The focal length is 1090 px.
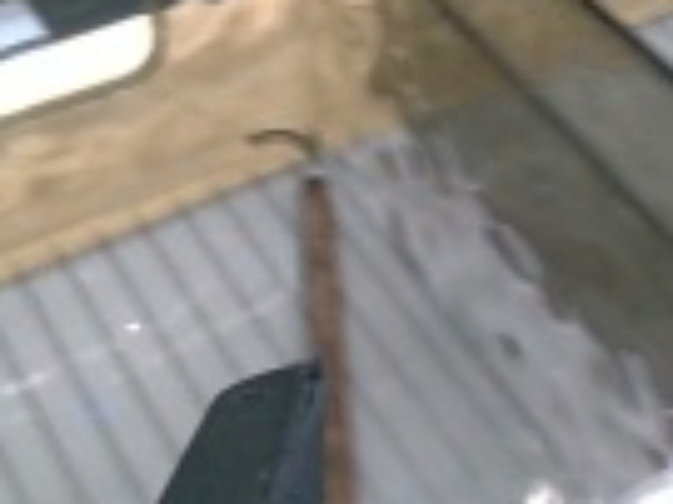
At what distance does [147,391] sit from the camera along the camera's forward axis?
235 mm

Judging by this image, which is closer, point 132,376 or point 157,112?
point 132,376

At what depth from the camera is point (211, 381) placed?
23.7 centimetres

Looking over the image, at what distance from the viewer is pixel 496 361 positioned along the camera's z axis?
23.5 cm

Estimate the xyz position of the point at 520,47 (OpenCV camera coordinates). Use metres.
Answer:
(0.038, -0.042, 0.226)

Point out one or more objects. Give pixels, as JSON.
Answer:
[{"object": "thin dark-brown stick", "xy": [336, 406]}]

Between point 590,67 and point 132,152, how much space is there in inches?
4.44

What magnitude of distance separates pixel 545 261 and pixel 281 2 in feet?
0.311

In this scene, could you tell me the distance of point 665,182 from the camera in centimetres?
20.1

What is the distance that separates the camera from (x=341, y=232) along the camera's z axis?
0.868 ft

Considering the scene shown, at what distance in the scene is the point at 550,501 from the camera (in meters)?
0.217

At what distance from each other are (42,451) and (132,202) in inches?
2.72

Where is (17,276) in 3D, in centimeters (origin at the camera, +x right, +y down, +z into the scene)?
(-7.2, 0.6, 25.5)

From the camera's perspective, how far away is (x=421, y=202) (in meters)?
0.241

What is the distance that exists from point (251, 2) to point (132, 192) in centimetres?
5.3

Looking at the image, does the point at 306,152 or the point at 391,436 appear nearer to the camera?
the point at 391,436

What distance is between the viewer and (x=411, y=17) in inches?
8.53
